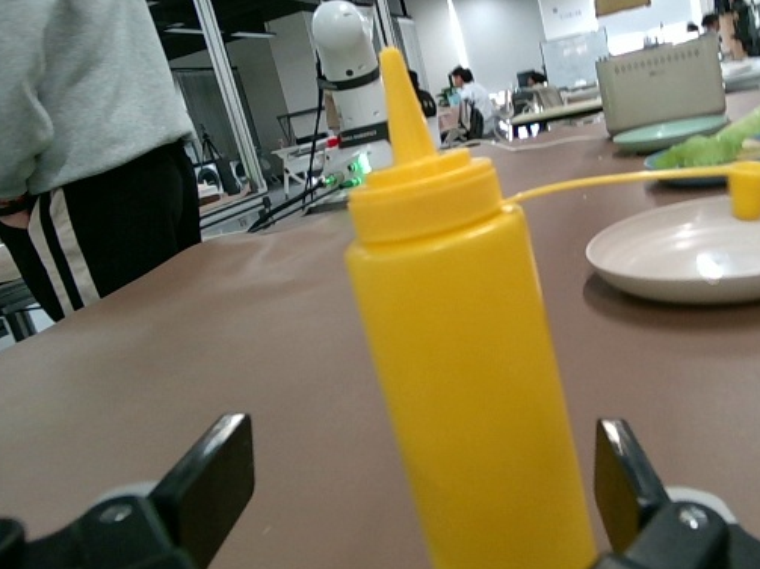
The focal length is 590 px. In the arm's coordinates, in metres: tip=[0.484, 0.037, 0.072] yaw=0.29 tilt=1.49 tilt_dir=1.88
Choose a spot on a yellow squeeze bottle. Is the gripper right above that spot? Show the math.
Yellow squeeze bottle: at (464, 350)
Going straight down, the gripper lands: below the picture
Gap right in the picture ~ 0.017 m
Gap up in the picture ~ -0.023 m (measured in the arm's xy plane; from this camera angle, the point appears above the landing spot)
Picture right, in the arm's axes = (cos(yaw), sin(yaw)) = (cos(0.29), sin(0.29)) = (0.958, 0.286)
Picture up, in the arm's axes = (-sin(yaw), cos(yaw)) = (-0.286, 0.958)
Move = gap right * picture right + gap up * picture up = 0.017 * (0.958, 0.286) + (-0.023) * (-0.286, 0.958) = (0.023, -0.017) m
Target = tip + move = (0.484, 0.037) + (0.023, -0.017) = (0.507, 0.020) m
Distance to move = sqrt(0.023**2 + (-0.017)**2) = 0.029 m
Lined up (within 0.02 m)? 0.029 >= 0.02, so no
